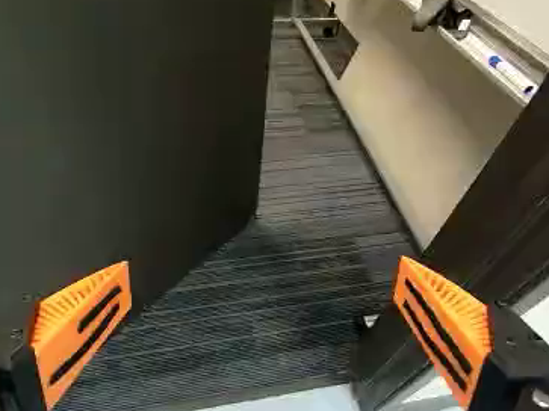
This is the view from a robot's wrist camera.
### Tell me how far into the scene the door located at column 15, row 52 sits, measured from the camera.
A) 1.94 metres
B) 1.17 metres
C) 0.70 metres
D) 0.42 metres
D

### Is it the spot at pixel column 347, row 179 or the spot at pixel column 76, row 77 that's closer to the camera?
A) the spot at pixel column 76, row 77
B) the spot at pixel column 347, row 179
A

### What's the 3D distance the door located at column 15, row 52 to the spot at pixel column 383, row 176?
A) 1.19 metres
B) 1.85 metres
A

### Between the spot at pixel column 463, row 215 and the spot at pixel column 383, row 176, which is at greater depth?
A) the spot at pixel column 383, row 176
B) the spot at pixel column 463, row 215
A

